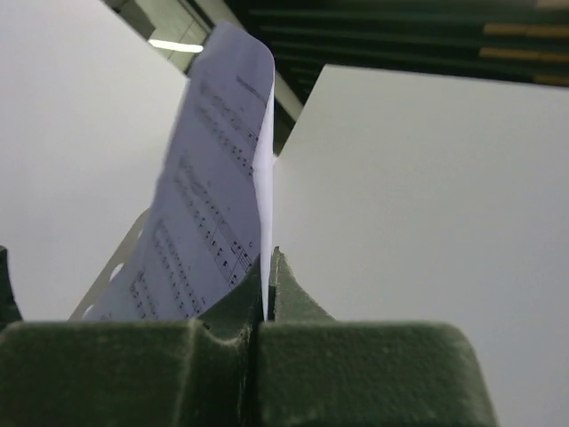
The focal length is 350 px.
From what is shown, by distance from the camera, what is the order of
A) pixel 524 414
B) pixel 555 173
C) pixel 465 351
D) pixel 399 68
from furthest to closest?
pixel 399 68 > pixel 555 173 > pixel 524 414 > pixel 465 351

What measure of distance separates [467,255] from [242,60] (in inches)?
19.10

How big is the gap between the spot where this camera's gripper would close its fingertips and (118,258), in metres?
0.216

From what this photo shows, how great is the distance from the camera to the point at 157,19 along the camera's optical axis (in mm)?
2409

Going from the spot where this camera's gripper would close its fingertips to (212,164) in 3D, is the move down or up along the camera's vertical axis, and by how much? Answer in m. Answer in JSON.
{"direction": "up", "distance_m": 0.046}

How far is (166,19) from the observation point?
2.451m

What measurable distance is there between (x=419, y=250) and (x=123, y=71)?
583 millimetres

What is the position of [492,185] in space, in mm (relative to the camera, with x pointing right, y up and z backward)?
(325, 47, -548)

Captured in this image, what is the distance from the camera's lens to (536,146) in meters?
0.530

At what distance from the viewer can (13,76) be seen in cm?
49.0

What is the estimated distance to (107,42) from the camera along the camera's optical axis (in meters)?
0.562

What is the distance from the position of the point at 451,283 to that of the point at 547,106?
32.0 cm

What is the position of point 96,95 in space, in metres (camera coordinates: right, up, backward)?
(-0.313, 0.197, -0.568)

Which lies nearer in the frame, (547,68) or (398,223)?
(398,223)

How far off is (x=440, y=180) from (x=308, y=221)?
0.907 feet

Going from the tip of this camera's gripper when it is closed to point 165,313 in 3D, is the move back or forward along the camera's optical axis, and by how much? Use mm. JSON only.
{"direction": "forward", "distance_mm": 37}

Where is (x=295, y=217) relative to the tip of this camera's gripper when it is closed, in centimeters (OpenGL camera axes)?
(2.5, 1.5, -63.1)

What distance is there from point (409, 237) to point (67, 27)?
0.635m

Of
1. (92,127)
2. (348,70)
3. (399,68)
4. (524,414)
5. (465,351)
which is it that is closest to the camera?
(465,351)

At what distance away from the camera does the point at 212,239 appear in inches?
6.73

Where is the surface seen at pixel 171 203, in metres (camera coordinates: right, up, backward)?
(-0.065, 0.007, -0.195)

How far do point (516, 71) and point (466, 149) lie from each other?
1530mm

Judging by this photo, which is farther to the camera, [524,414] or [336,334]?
[524,414]

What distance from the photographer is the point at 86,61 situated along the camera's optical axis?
1.797ft

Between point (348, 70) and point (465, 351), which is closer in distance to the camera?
point (465, 351)

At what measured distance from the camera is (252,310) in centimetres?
8.7

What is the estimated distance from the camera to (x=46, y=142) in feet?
1.753
